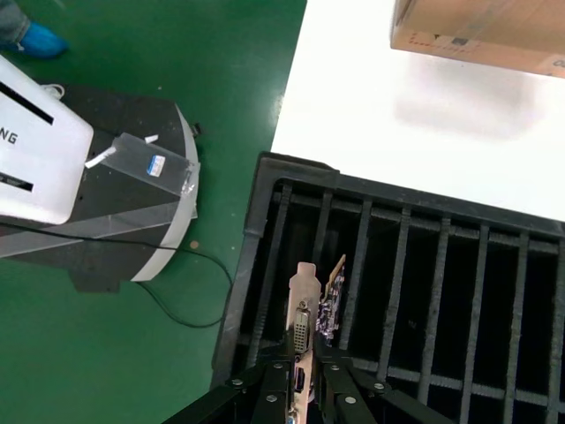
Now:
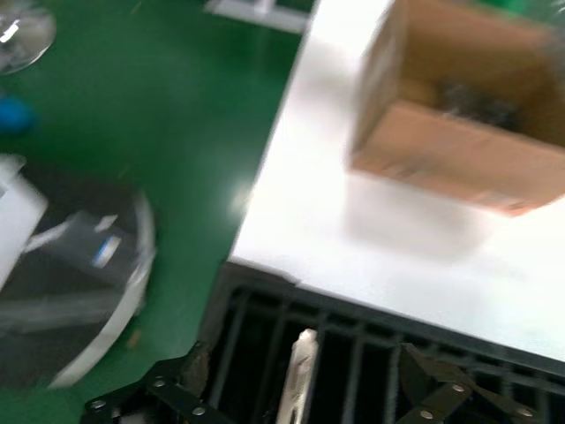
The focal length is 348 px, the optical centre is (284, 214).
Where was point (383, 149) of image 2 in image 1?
[429, 17]
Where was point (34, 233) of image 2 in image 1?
[90, 154]
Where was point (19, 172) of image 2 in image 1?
[61, 102]
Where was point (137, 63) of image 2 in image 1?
out of view
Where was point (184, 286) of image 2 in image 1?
[232, 197]
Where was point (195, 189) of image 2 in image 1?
[231, 100]
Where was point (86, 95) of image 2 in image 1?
[108, 12]
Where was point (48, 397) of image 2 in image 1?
[131, 298]
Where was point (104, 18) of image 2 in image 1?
out of view
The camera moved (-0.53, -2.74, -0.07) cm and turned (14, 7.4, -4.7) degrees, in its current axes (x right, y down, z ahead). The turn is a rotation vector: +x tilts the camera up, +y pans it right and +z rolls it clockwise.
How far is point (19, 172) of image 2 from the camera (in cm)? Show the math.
Match in image 1: (61, 102)
Lens distortion: small
Corrected for the turn = (61, 102) rotated by (-14, -7.4, 4.7) degrees = (14, 165)
Disparity in y = 165 - 172 = -7 px, too small to triangulate
Depth: about 87.4 cm
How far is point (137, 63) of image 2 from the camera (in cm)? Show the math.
Match in image 1: out of view, so can't triangulate
Depth: about 136.5 cm
